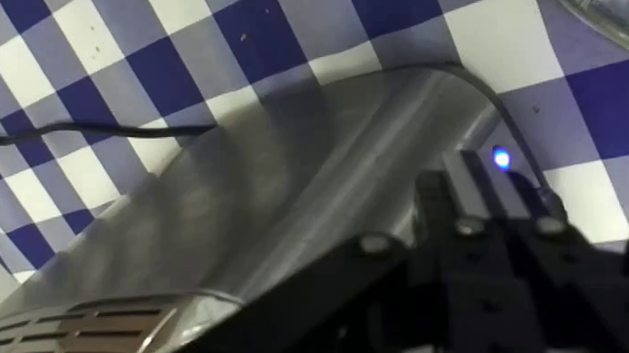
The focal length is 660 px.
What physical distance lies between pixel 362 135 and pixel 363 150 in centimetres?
1.2

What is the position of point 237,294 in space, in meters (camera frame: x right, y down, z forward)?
(-0.023, 0.035, 0.200)

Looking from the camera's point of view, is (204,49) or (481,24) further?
(204,49)

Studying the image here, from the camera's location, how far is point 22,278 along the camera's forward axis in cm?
63.9

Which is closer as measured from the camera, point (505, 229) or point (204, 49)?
point (505, 229)

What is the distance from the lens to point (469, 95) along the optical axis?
0.29 meters

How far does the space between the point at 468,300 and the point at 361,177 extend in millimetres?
139

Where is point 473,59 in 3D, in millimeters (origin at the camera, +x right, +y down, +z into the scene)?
(74, -55, 305)

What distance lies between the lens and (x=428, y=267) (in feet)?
0.41

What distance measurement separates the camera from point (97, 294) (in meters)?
0.24

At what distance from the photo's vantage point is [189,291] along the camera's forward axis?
207 mm

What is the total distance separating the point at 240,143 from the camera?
33.5 centimetres

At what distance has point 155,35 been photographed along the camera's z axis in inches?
15.55

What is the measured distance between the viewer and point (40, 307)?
10.33 inches

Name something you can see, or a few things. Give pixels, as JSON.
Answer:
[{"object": "black cord", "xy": [44, 130]}]

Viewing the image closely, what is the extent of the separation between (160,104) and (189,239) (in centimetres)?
19.8

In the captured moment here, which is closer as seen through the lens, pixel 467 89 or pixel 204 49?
pixel 467 89

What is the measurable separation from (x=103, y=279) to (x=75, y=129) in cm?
24.3
